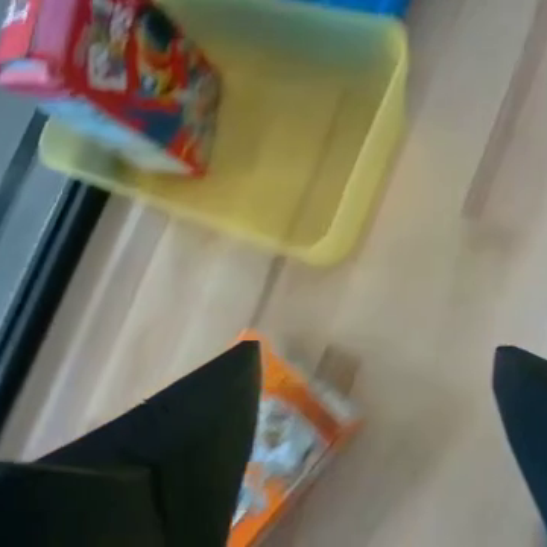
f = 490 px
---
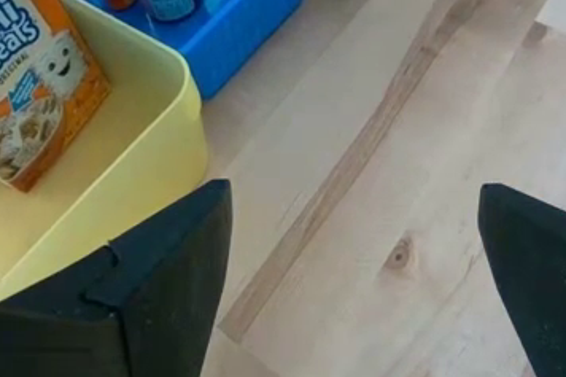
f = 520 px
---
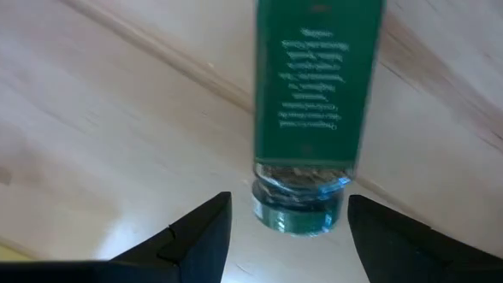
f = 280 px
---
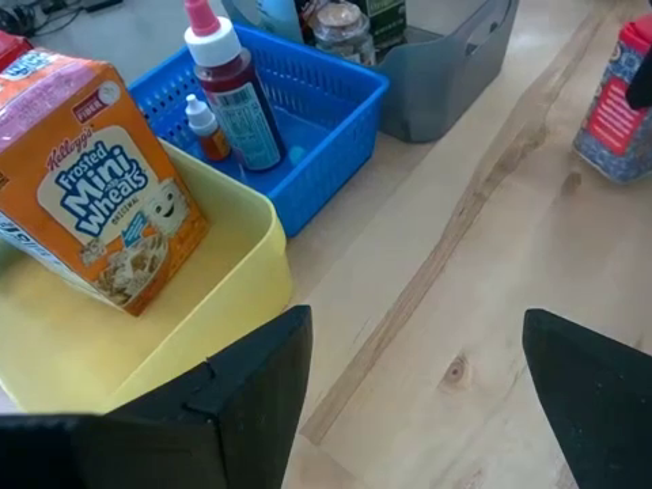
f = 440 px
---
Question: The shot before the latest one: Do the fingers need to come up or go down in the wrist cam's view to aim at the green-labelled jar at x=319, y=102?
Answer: up

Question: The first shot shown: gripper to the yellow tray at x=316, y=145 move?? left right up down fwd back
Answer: left by 2.2 cm; up by 2.8 cm; forward by 22.2 cm

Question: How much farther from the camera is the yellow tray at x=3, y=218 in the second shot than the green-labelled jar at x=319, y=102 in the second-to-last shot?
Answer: 15.2 cm

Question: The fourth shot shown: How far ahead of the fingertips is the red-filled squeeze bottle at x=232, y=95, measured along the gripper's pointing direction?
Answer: 17.5 cm

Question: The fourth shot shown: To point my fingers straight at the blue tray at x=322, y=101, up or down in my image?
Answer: up

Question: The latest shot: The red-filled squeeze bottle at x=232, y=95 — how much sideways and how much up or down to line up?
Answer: left by 9.6 cm; up by 5.2 cm

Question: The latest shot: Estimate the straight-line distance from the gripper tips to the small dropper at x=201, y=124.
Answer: 24.5 cm

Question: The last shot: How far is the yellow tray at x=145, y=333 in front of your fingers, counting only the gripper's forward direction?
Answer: 12.1 cm

